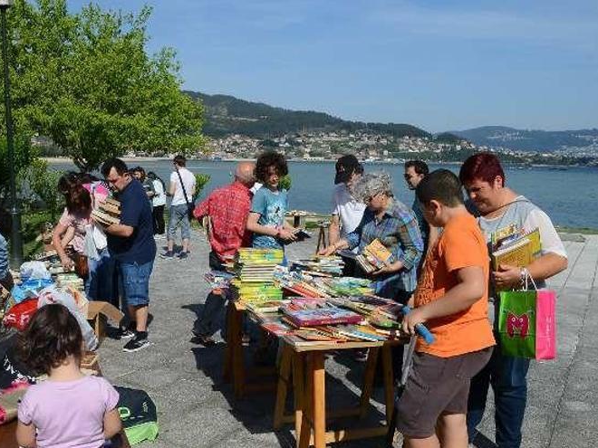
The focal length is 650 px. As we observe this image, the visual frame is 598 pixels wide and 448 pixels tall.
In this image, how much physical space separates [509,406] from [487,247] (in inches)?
39.4

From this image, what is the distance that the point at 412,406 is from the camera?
3193mm

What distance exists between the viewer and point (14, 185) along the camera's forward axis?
1060 cm

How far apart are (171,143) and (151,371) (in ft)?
65.7

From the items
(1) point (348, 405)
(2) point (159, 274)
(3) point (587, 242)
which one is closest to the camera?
(1) point (348, 405)

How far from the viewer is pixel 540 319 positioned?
3.42 meters

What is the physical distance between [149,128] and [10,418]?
66.1ft

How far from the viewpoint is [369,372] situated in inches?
183

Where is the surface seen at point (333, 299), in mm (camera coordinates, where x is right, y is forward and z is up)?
(233, 4354, -505)

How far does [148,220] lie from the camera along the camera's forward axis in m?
5.83

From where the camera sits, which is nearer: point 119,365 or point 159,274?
point 119,365

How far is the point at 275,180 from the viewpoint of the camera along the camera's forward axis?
5.32 meters

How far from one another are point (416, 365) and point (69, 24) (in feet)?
85.6

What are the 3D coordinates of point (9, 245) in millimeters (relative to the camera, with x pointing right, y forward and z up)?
(-5285, 11585, -397)

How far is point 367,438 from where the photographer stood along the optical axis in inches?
173

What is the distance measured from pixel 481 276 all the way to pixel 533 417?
234 centimetres

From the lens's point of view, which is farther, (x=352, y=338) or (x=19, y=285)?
(x=19, y=285)

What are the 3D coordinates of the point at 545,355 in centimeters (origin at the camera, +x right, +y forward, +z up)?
(128, 343, -68)

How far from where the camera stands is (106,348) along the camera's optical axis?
19.8 ft

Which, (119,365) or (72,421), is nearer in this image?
(72,421)

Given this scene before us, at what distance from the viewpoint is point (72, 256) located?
6611 mm

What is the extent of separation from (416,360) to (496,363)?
88cm

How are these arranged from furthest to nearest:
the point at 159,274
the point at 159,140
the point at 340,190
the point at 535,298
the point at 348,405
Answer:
the point at 159,140
the point at 159,274
the point at 340,190
the point at 348,405
the point at 535,298
